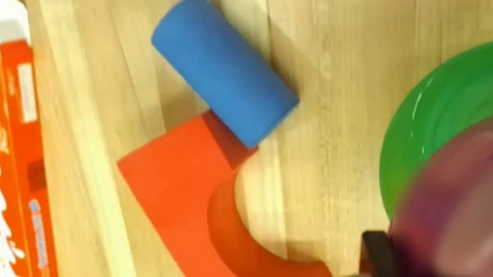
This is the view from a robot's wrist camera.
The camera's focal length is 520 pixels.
<question>Please work out how wide the blue cylinder is. Report lengths in millimetres. Tell me briefly.</question>
<answer>The span of the blue cylinder from edge to edge is 37 mm.</answer>
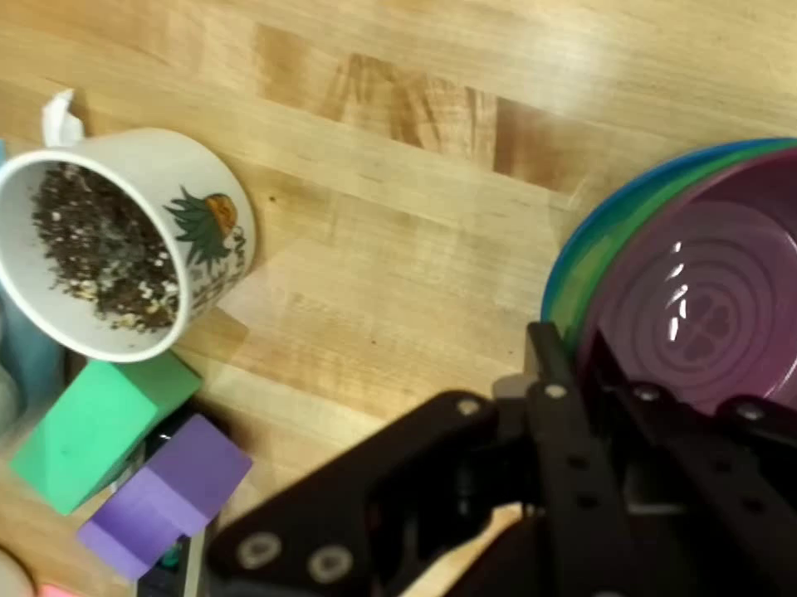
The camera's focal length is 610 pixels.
<question>Please work out how wide the white cup is. Report lengths in millimetres. Tell me briefly.</question>
<answer>The span of the white cup from edge to edge is 93 mm.</answer>
